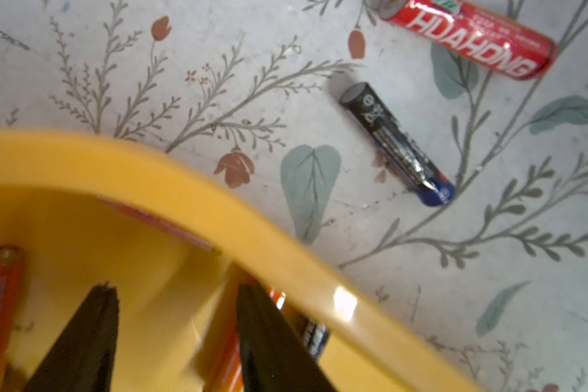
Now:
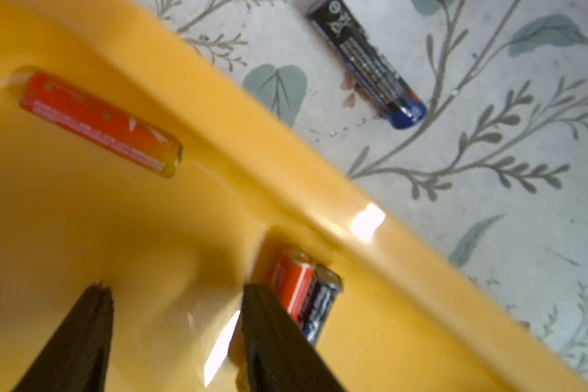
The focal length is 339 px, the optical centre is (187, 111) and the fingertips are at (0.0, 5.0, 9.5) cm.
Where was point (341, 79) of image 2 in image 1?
[373, 157]
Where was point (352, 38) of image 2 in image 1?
[384, 127]
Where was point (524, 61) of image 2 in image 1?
[544, 139]
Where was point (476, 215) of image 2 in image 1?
[503, 282]
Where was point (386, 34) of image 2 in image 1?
[414, 116]
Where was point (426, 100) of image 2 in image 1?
[452, 176]
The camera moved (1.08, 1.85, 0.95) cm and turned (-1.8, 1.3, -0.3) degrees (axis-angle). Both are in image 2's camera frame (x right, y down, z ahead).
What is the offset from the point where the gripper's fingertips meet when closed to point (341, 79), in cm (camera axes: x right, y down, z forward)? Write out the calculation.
In image 1: (373, 157)
Lens distortion: small, but non-square pixels can throw off triangulation
Depth ~ 9.5 cm
Right of the camera = (x - centre x) * depth / focal length = (341 - 187) * 9.5 / 339 = 4.3 cm
Down from the camera = (y - centre y) * depth / focal length = (79 - 111) * 9.5 / 339 = -0.9 cm
Offset = (right, down, depth) - fingertips = (4.3, -0.9, 9.5) - (0.0, 5.0, 9.5) = (4.3, -5.9, 0.0) cm
Would the fingertips close on that exact spot? no
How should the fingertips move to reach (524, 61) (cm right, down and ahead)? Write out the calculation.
In image 1: (544, 139)
Lens distortion: small, but non-square pixels can throw off triangulation
Depth ~ 9.7 cm
Right of the camera = (x - centre x) * depth / focal length = (524 - 187) * 9.7 / 339 = 9.6 cm
Down from the camera = (y - centre y) * depth / focal length = (61 - 111) * 9.7 / 339 = -1.4 cm
Offset = (right, down, depth) - fingertips = (9.6, -1.4, 9.7) - (0.0, 5.0, 9.5) = (9.6, -6.4, 0.2) cm
Would the fingertips close on that exact spot? no
